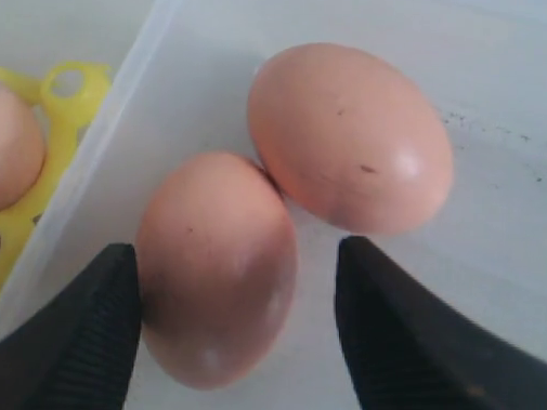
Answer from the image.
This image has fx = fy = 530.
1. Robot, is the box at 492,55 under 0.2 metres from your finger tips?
yes
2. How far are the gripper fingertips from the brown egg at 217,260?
Close to 0.6 centimetres.
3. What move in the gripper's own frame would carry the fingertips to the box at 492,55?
Move 8.0 centimetres to the right, 3.8 centimetres up and 6.2 centimetres forward.
